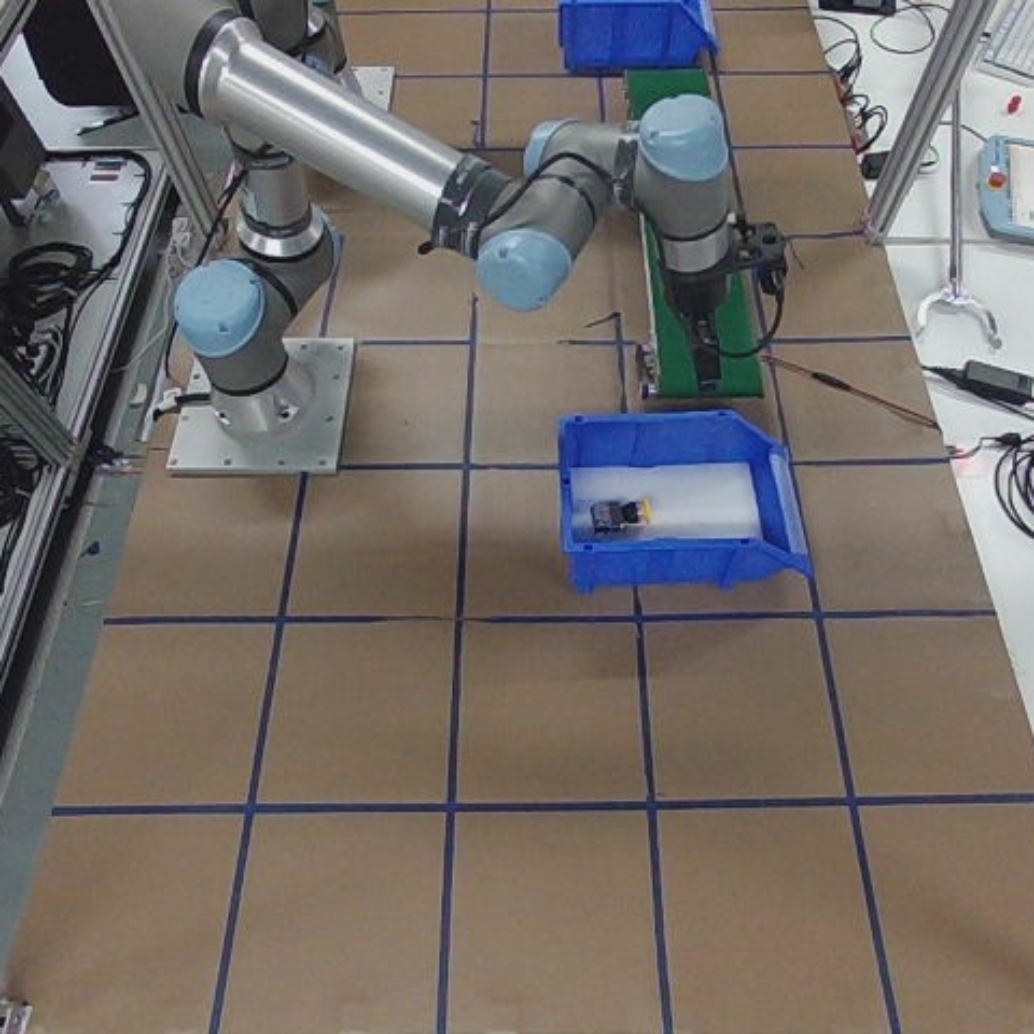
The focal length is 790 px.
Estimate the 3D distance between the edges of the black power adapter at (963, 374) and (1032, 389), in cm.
11.1
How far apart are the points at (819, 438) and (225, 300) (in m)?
0.86
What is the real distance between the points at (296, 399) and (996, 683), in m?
1.03
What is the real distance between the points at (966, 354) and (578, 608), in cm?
84.9
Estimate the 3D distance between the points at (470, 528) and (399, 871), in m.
0.45
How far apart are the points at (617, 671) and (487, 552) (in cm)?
24.2
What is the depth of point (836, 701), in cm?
100.2
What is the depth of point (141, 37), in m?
0.68
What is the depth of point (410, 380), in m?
1.26
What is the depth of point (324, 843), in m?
0.93
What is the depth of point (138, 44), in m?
0.69
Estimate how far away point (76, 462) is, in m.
2.01
